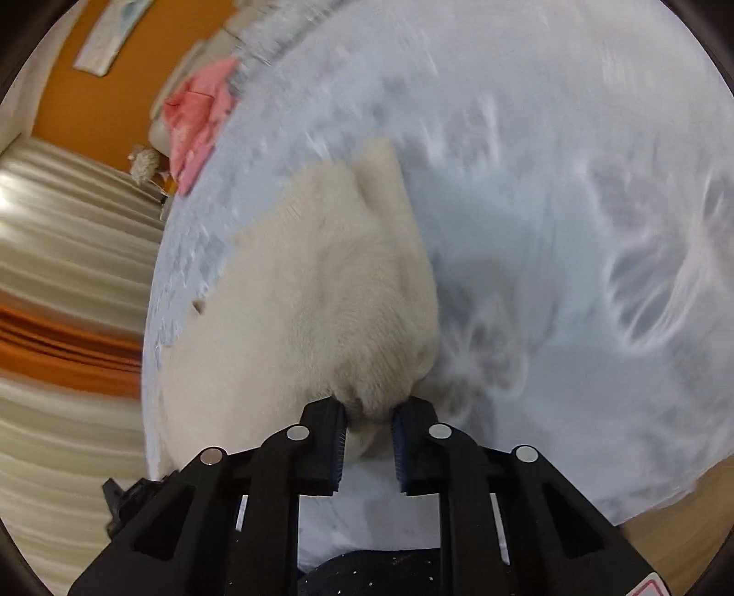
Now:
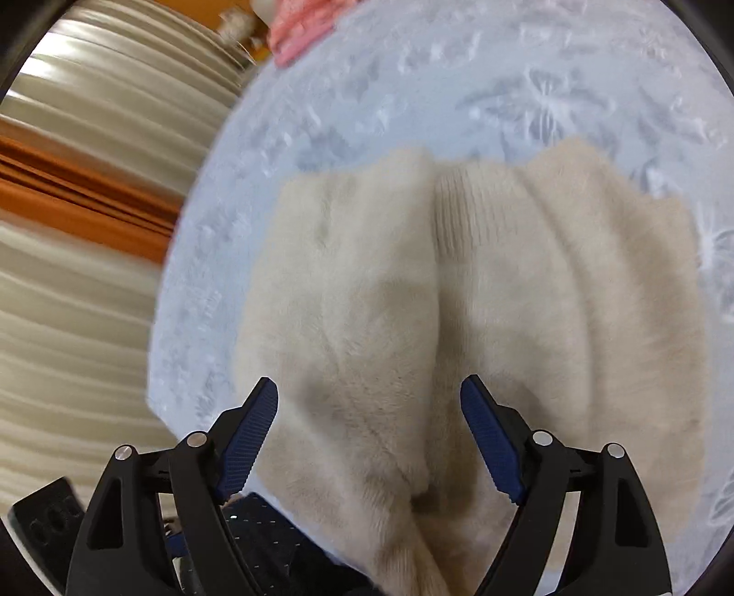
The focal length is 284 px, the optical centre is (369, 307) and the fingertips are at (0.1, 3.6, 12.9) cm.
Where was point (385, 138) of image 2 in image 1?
[237, 229]
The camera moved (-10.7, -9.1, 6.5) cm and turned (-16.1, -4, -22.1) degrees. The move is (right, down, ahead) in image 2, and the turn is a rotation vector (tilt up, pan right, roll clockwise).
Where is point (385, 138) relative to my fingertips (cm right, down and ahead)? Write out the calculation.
Same point in image 1: (237, 229)
Lens distortion: too large to triangulate
Depth ≈ 25.7 cm
Right of the camera ≈ 1.7 cm
Down from the camera ≈ -17.6 cm
From the fingertips = (right, down, depth) - fingertips = (1.7, -17.6, 25.7) - (0.1, 3.6, 12.9) = (1.6, -21.2, 12.8) cm
Is that point where the fingertips would close? no
